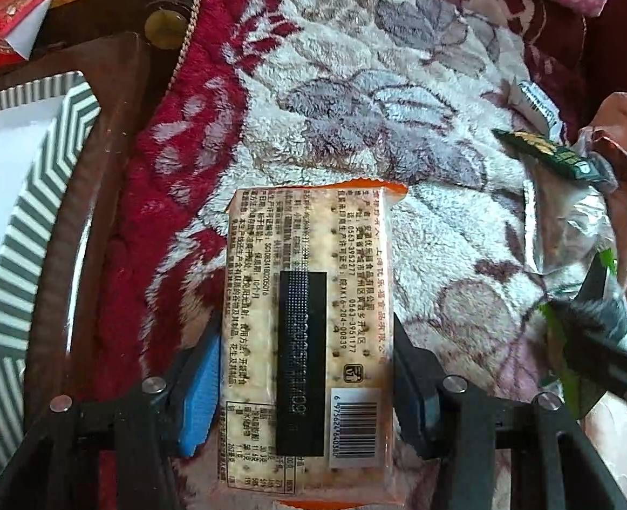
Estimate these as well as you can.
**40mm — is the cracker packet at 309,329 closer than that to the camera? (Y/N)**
N.

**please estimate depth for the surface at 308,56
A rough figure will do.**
Approx. 23cm.

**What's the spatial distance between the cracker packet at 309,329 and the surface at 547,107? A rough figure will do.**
Approx. 32cm.

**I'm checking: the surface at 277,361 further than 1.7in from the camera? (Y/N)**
Y.

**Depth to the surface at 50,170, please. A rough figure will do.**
Approx. 14cm.

